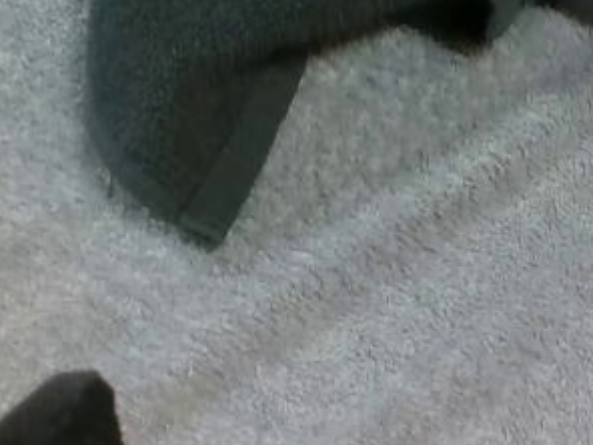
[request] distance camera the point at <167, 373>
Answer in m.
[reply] 0.338 m
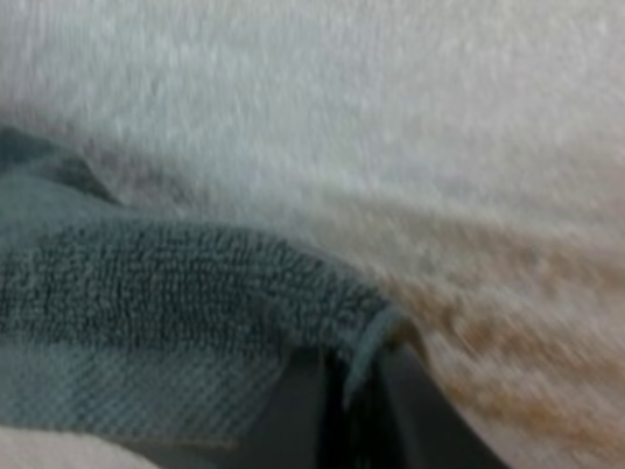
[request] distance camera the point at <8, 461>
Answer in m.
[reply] 0.321 m
